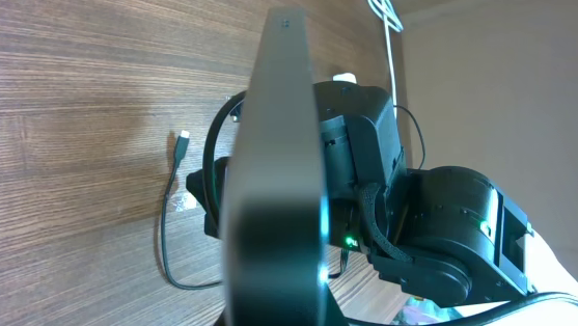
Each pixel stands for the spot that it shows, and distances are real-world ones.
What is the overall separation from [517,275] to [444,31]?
86.6 cm

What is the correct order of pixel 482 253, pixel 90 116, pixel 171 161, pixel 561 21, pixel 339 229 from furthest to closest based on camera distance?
1. pixel 561 21
2. pixel 171 161
3. pixel 90 116
4. pixel 339 229
5. pixel 482 253

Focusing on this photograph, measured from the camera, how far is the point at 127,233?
0.320 metres

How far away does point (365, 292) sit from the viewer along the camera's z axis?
0.710 metres

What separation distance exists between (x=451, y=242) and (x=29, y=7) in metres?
0.353

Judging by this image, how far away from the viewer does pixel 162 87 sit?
0.355m

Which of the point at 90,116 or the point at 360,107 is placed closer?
the point at 360,107

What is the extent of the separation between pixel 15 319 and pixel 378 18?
2.813 ft

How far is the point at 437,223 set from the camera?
20.2 centimetres

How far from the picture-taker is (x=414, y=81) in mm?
952

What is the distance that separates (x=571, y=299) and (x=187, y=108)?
36.4 cm

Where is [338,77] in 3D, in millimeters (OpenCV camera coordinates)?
(94, -162, 633)

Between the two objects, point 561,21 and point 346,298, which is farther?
point 561,21

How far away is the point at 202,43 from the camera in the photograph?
399 millimetres

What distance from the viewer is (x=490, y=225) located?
0.202 metres

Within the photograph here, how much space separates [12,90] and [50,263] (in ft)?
0.457

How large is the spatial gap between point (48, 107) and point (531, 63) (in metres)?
0.958

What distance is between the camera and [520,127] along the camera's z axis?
817 mm

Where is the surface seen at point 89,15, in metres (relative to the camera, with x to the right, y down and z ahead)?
(-0.181, -0.134, 0.299)

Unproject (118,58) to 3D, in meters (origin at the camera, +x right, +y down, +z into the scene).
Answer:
(-0.164, -0.100, 0.319)

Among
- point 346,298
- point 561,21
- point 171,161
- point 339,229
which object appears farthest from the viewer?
point 561,21

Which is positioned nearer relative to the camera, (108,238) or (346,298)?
(108,238)

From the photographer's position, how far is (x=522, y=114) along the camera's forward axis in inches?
32.04
